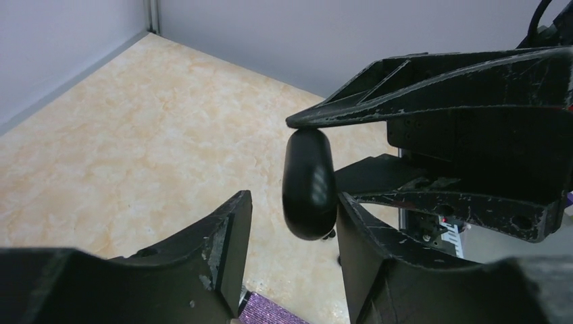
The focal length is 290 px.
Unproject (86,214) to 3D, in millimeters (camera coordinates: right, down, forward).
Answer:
(-305, 78, 431)

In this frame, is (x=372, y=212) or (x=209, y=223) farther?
(x=372, y=212)

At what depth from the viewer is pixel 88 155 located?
0.493 m

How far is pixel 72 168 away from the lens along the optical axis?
470 mm

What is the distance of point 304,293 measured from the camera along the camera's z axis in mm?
441

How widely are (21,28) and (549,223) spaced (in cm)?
70.3

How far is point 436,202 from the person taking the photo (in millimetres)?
154

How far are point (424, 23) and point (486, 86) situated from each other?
645 mm

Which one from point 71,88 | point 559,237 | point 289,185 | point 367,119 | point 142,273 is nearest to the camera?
point 142,273

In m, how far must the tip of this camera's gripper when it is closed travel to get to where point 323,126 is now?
0.041

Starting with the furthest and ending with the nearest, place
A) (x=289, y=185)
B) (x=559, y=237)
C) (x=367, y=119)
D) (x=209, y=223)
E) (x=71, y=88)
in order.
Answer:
(x=559, y=237) → (x=71, y=88) → (x=367, y=119) → (x=289, y=185) → (x=209, y=223)

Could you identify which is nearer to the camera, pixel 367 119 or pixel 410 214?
pixel 367 119

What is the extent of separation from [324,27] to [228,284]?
73.1cm

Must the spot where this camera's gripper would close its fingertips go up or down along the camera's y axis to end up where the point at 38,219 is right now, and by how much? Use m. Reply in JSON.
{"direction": "down", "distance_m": 0.063}

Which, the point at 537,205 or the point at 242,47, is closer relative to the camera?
the point at 537,205

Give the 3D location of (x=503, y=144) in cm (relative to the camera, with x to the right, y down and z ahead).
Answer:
(10.3, -0.9, 14.1)

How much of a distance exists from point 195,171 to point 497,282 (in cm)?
53.1

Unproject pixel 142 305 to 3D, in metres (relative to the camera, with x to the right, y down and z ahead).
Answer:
(-0.026, 0.025, 0.050)

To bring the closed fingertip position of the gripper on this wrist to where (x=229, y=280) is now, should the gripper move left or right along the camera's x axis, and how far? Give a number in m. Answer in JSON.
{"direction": "left", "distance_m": 0.021}

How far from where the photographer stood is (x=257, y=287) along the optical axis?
0.429 meters

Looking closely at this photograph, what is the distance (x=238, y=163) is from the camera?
0.566m

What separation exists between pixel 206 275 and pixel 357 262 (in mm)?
48

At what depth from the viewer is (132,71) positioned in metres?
0.656

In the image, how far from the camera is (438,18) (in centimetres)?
64.5

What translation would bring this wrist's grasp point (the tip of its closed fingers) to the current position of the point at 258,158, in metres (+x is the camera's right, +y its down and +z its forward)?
(-0.066, -0.027, 0.438)

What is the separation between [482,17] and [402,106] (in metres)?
0.671

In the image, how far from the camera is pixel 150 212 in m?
0.458
